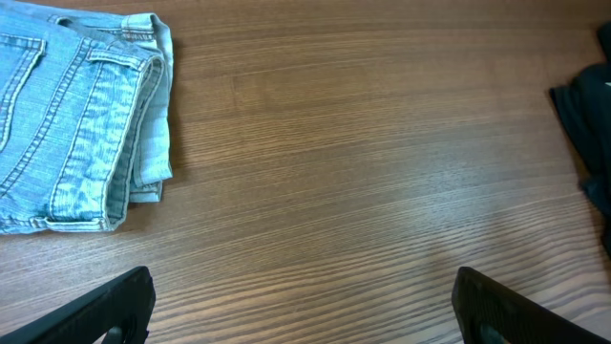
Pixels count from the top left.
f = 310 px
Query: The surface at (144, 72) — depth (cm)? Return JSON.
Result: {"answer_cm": 27.9}
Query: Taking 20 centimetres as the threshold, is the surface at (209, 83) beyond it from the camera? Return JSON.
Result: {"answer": true}
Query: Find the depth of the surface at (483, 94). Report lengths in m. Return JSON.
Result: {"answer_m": 0.437}
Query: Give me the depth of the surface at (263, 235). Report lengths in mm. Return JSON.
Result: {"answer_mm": 322}
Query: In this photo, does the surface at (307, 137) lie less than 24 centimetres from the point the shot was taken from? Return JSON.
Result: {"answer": false}
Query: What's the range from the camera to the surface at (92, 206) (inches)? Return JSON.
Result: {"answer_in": 9.4}
